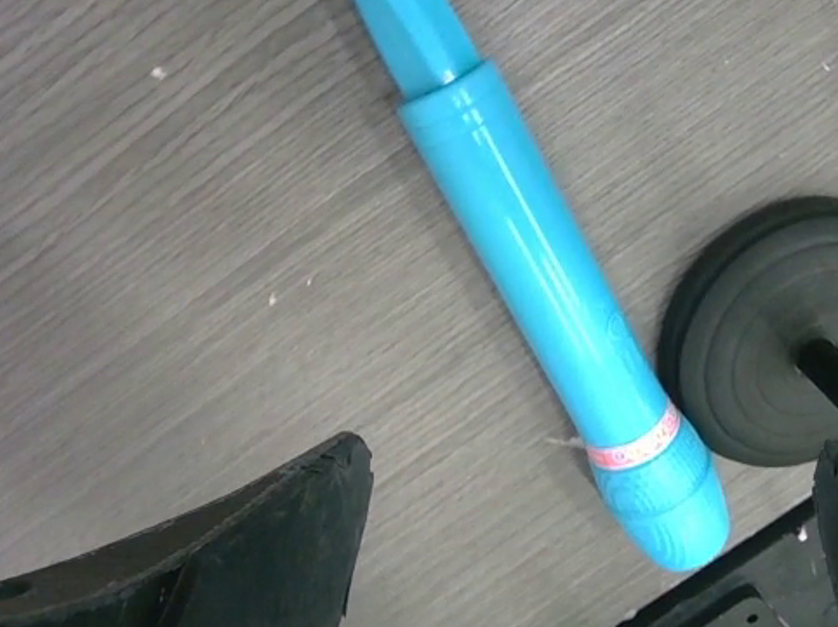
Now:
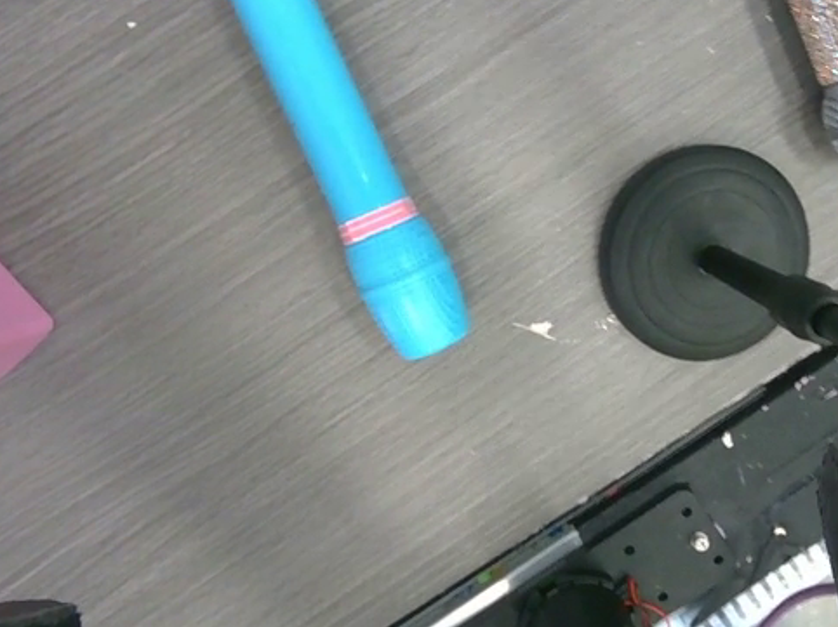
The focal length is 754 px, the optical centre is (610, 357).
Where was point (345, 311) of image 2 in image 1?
hidden
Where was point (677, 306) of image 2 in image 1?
[763, 415]
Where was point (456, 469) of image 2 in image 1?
[477, 603]
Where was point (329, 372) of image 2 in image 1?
hidden
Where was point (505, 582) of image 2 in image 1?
out of view
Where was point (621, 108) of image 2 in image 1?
[697, 156]
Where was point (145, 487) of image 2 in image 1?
out of view
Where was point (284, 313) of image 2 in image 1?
[237, 459]
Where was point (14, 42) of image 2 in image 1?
out of view
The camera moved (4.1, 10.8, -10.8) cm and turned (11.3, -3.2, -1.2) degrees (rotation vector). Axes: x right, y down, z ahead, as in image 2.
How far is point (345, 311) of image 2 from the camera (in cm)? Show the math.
Match in image 1: hidden, so can't triangulate
Depth by eye ≈ 37.7 cm
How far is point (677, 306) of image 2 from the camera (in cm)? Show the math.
Match in image 1: (763, 415)
Lens distortion: small
Corrected for the turn = (763, 415) rotated by (-11.3, 3.2, 1.2) degrees = (811, 575)
Shift in y = 575 - 306 = 269 px
Pixels from centre = 575 - 357 = 218 px
Depth = (focal length · move down - pixels from centre · move ahead) / shift = (754 · 10.8 - 218 · (-10.8)) / 269 = (8143.2 - (-2354.4)) / 269 = 10497.6 / 269 = 39.0 cm
